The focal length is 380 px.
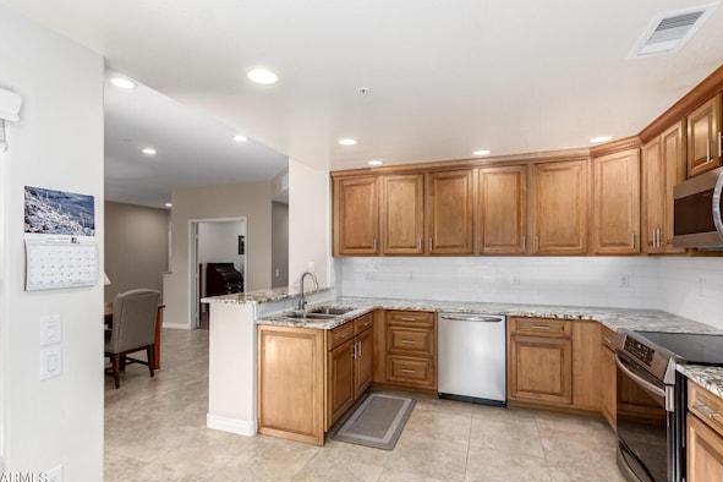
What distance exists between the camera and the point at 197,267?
685 cm

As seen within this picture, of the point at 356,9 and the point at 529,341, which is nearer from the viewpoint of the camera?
the point at 356,9

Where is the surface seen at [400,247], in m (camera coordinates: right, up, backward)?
(0.41, -0.07, -4.08)

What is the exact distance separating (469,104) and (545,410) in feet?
8.99

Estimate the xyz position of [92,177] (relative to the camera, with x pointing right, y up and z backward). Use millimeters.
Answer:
(-1262, 295, -1752)

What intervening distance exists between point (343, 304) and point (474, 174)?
188 cm

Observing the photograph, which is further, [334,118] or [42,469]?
[334,118]

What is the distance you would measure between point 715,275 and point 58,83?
3.99m

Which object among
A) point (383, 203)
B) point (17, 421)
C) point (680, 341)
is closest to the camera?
point (17, 421)

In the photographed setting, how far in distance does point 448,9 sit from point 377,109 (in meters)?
1.06

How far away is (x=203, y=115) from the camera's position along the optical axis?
10.5 ft

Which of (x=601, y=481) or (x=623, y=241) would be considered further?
(x=623, y=241)

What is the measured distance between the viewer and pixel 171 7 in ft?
4.75

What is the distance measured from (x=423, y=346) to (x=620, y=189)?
2231mm

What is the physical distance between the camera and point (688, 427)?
1.79 meters

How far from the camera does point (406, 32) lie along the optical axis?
1.64m

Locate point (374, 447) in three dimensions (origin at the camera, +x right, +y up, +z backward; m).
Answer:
(0.10, -1.50, -2.78)

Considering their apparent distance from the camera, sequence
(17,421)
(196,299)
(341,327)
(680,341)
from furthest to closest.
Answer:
(196,299) > (341,327) > (680,341) > (17,421)

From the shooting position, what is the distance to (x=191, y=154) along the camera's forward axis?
14.7 feet

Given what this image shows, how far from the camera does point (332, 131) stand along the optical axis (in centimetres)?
296

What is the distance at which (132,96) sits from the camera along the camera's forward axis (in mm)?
2782

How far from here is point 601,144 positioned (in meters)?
3.38

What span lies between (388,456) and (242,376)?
1.25m
